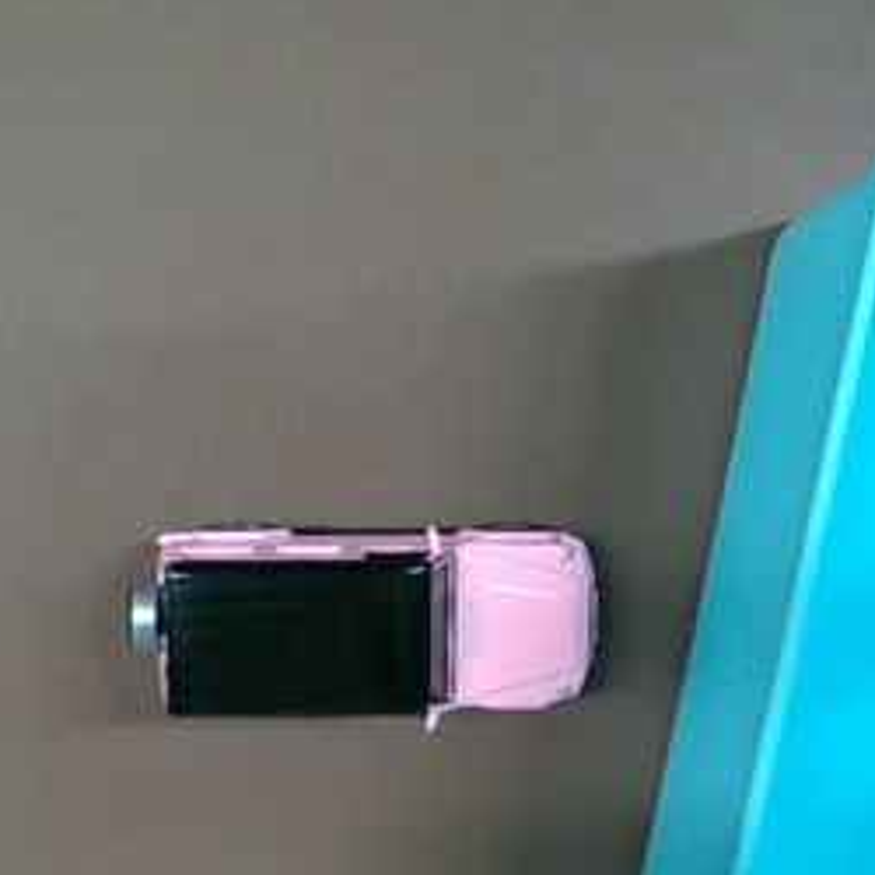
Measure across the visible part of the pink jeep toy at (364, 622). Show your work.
Actual span ~ 5.0 cm
Edges: (364, 530), (364, 712)
Span in pixels = 712 - 530 = 182 px
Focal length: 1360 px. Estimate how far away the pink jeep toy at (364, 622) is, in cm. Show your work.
Distance from the camera = focal length * actual span / span in pixels = 1360 * 5.0 / 182 = 37.4 cm
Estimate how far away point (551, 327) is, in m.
0.394
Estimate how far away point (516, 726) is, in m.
0.414
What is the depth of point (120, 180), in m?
0.389
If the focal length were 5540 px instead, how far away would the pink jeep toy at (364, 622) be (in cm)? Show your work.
Distance from the camera = focal length * actual span / span in pixels = 5540 * 5.0 / 182 = 152.2 cm
